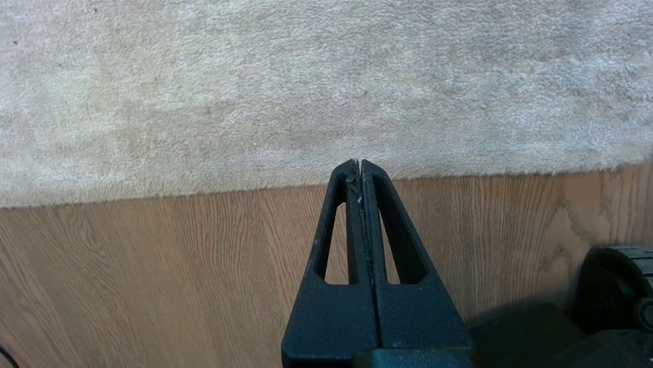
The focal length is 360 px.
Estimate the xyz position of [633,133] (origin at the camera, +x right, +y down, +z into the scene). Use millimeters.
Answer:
(362, -59, 418)

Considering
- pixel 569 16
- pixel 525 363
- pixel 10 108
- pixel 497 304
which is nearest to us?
pixel 569 16

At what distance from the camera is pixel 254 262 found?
21.20 inches

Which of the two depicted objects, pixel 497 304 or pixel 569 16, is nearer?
pixel 569 16

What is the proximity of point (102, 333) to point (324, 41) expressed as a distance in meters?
0.619

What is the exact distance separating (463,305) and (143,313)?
1.734 ft

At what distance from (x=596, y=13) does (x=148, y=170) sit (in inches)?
22.04

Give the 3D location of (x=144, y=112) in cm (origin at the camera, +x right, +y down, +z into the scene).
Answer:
(-22.9, -8.9, 44.6)

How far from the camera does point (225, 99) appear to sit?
434mm

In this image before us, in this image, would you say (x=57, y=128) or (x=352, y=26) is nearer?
(x=352, y=26)

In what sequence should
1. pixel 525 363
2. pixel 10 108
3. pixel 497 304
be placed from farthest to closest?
pixel 497 304 → pixel 10 108 → pixel 525 363

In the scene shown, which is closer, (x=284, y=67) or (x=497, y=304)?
(x=284, y=67)

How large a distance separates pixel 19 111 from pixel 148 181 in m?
0.177

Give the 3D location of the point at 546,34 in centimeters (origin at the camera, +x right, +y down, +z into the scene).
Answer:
(23.7, -16.2, 38.6)

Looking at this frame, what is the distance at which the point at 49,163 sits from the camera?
1.585 feet

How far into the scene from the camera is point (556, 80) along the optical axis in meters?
0.402

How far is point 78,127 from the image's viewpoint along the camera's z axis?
46.0 centimetres

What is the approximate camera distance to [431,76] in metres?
0.410

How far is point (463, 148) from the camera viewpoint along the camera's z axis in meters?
0.440

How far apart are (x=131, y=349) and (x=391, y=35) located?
2.197 feet

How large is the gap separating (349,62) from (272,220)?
23.9 centimetres

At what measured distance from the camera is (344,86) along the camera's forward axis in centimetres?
42.1

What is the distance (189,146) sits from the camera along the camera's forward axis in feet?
1.512
